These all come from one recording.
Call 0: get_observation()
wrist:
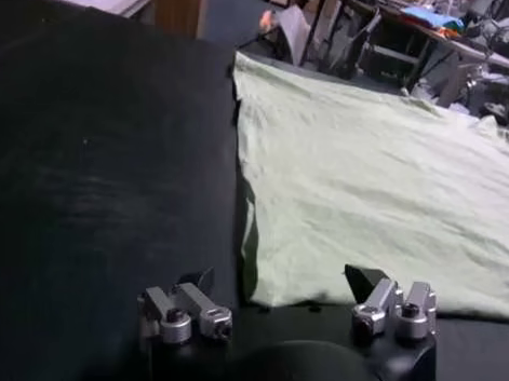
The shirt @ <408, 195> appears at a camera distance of 14.6 inches.
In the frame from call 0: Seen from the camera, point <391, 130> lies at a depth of 19.9 inches.
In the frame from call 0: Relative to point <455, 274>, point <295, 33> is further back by 113.4 inches.
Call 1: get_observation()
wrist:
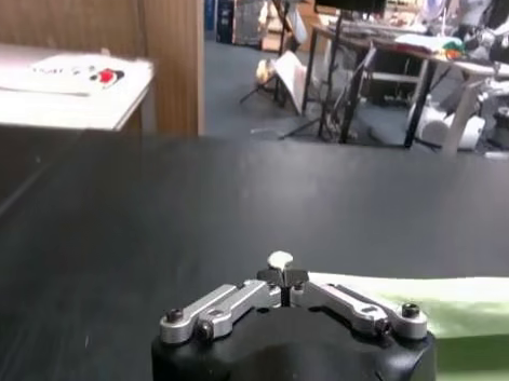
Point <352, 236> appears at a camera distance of 15.1 inches.
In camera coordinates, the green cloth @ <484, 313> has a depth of 10.6 inches.
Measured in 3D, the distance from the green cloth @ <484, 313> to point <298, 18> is 147.5 inches.
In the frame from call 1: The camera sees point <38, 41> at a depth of 46.8 inches.
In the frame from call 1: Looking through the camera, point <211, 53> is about 209.9 inches away.
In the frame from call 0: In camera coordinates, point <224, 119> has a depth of 15.9 inches.
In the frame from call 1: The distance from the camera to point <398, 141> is 112.3 inches.
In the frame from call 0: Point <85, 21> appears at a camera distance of 20.9 inches.
